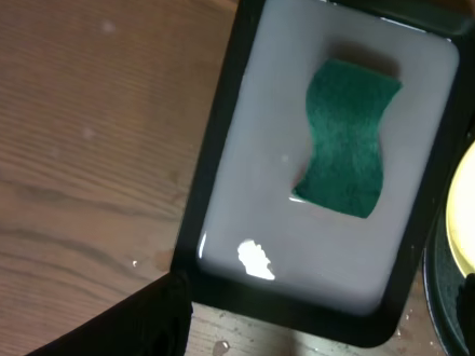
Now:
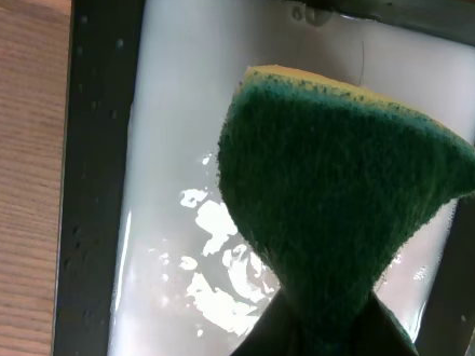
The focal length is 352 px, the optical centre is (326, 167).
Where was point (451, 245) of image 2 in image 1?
[433, 166]
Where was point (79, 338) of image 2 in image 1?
[195, 194]
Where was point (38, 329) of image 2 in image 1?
[167, 193]
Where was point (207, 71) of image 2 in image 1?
[293, 41]
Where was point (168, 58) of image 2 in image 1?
[272, 32]
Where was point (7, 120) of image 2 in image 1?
[178, 60]
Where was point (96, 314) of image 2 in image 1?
[205, 184]
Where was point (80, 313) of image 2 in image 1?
[199, 177]
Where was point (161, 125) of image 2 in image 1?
[262, 70]
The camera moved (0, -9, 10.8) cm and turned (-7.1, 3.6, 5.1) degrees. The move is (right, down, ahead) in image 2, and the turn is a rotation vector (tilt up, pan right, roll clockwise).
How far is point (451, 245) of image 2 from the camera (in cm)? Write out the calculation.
Same point in image 1: (433, 166)
Lens distortion: small
With the camera's turn undone = (433, 166) rotated by (7.1, -3.6, -5.1) degrees = (408, 114)
Disparity in y = 114 − 245 = -131 px
Pixels from centre = 114 − 167 = -53 px
Depth = (focal length × move down − pixels from centre × move ahead) / disparity = (352 × (-9) − (-53) × 10.8) / (-131) = (-3168 − (-572.4)) / (-131) = -2595.6 / (-131) = 19.8 cm
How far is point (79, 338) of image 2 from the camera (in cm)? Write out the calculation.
Same point in image 1: (195, 194)
Lens distortion: small
With the camera's turn undone = (195, 194) rotated by (7.1, -3.6, -5.1) degrees = (171, 163)
Disparity in y = 163 − 338 = -175 px
Pixels from centre = 163 − 167 = -4 px
Depth = (focal length × move down − pixels from centre × move ahead) / disparity = (352 × (-9) − (-4) × 10.8) / (-175) = (-3168 − (-43.2)) / (-175) = -3124.8 / (-175) = 17.9 cm
